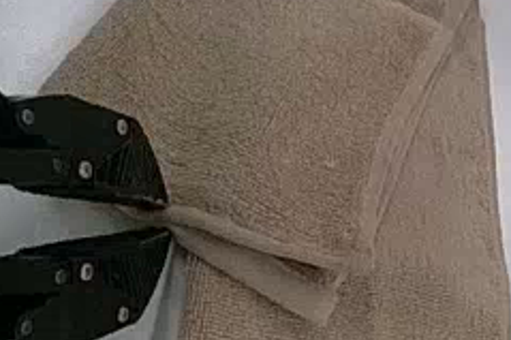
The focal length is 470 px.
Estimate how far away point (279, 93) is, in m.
0.24
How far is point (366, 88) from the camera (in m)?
0.26
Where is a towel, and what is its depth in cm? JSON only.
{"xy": [268, 63], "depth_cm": 24.4}
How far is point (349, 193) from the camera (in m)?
0.23
